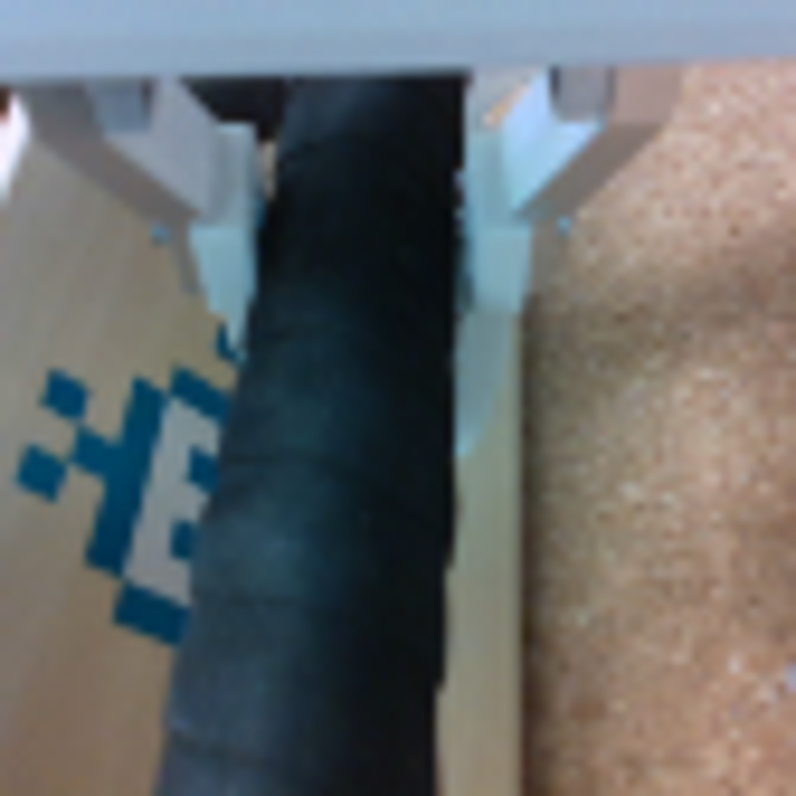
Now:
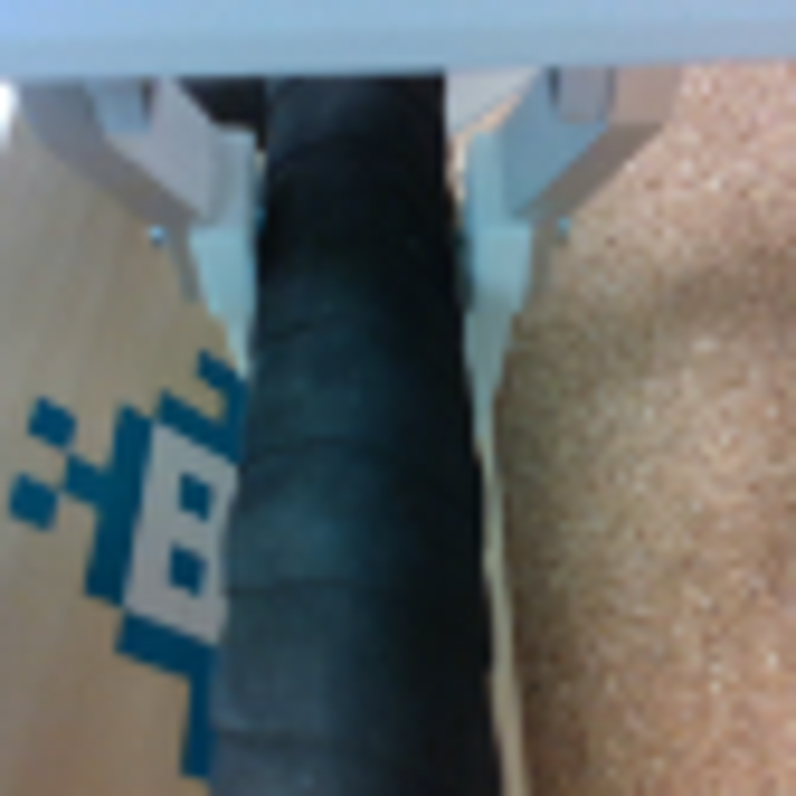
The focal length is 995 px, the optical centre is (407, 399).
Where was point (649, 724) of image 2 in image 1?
out of view
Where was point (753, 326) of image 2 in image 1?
out of view
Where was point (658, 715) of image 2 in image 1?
out of view
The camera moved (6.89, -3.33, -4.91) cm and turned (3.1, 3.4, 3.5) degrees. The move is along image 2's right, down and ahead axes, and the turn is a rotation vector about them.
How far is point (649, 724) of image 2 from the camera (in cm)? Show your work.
Match in image 1: out of view, so can't triangulate
Depth: about 23.5 cm
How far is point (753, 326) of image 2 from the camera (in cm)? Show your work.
Match in image 1: out of view, so can't triangulate
Depth: about 26.9 cm
